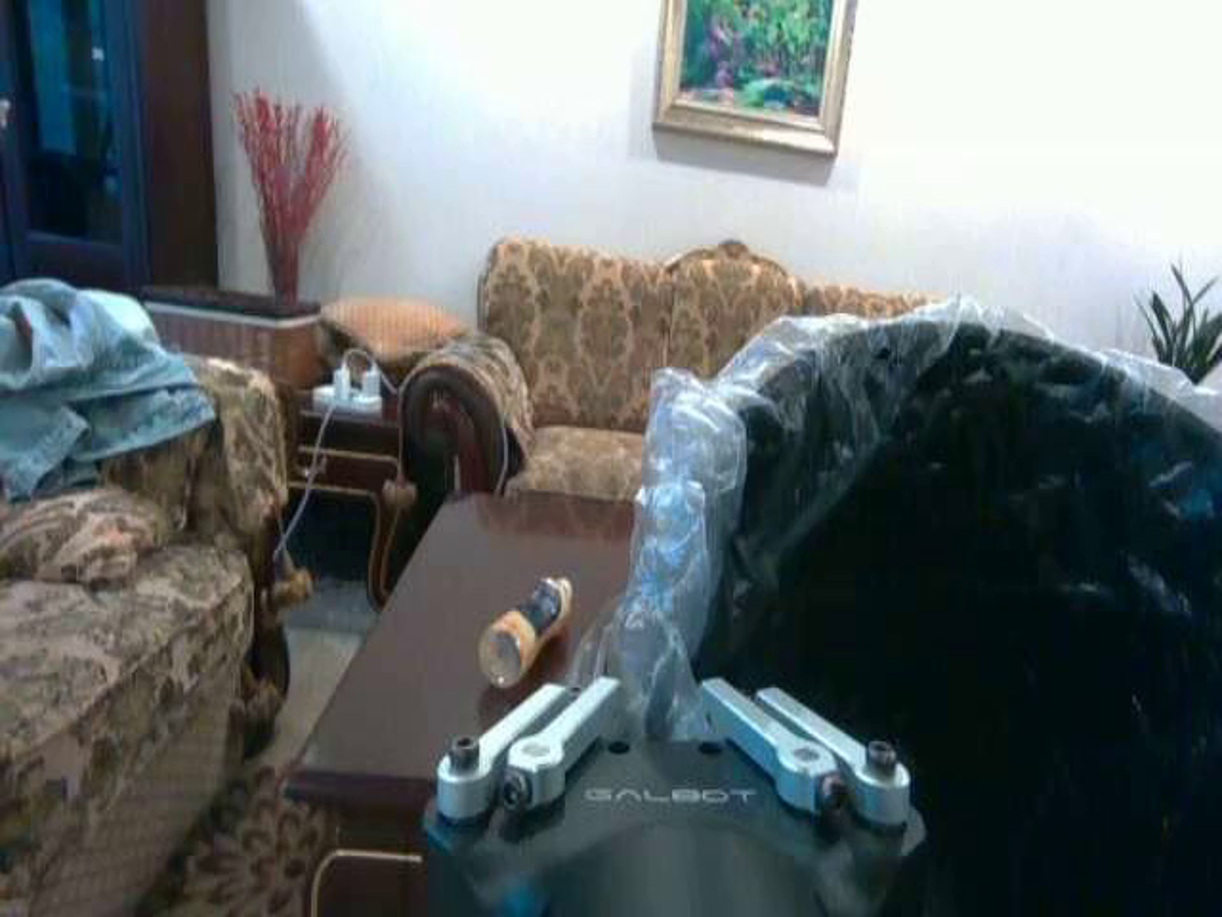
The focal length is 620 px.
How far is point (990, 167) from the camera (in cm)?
271.0
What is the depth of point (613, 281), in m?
2.449
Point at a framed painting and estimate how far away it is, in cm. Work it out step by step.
Pixel: (753, 71)
Endpoints: (660, 65), (845, 78)
Apparent size = sqrt((845 - 660)^2 + (78 - 65)^2) = 185 px
Actual size ≈ 78.2 cm
Depth = focal length * actual size / apparent size = 620 * 78.2 / 185 = 262.1 cm
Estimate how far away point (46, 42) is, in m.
2.103
